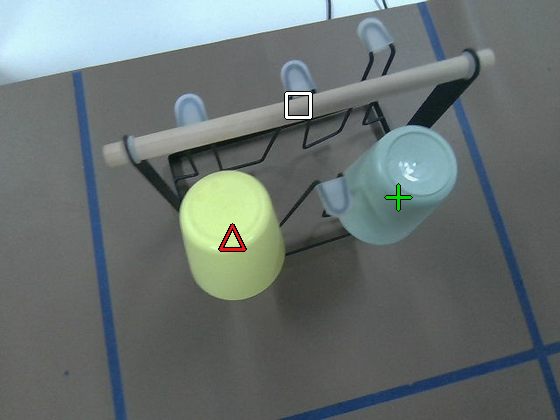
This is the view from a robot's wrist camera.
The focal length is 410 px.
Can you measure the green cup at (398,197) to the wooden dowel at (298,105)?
It comes to 86 mm.

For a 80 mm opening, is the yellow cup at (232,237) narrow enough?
Yes

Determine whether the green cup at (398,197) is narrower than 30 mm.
No

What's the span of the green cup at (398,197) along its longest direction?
Estimated 98 mm.

